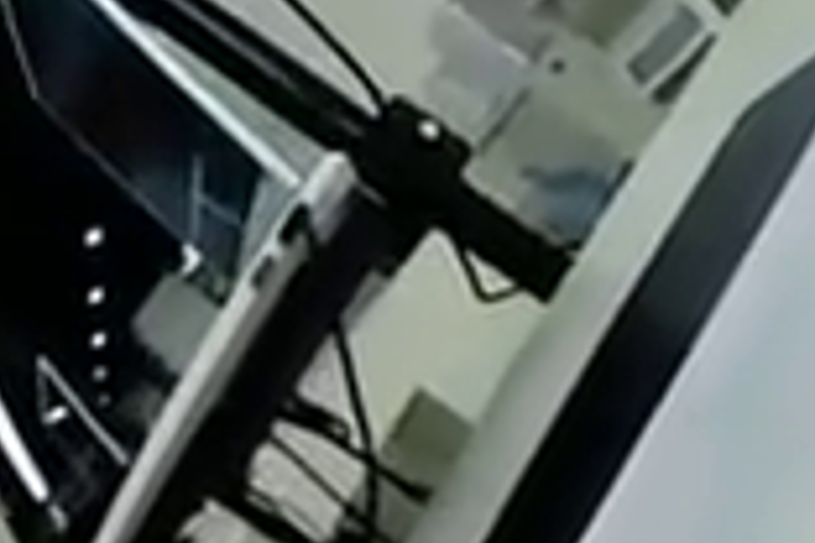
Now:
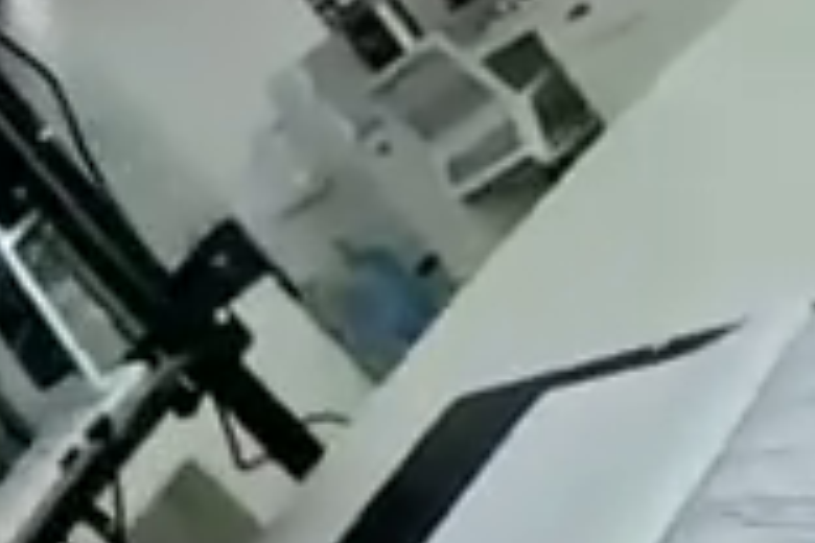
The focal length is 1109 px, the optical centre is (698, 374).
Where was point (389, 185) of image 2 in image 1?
[572, 101]
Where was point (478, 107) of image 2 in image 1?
[647, 1]
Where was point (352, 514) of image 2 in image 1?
[640, 268]
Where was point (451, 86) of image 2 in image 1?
out of view
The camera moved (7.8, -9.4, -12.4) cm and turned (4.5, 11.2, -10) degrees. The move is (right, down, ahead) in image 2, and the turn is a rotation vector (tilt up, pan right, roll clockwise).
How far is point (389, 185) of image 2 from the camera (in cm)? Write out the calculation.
In image 1: (572, 101)
Lens distortion: too large to triangulate
Depth by eye ≈ 368.7 cm
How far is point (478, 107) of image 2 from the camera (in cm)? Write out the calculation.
In image 1: (647, 1)
Lens distortion: too large to triangulate
Depth by eye ≈ 331.3 cm
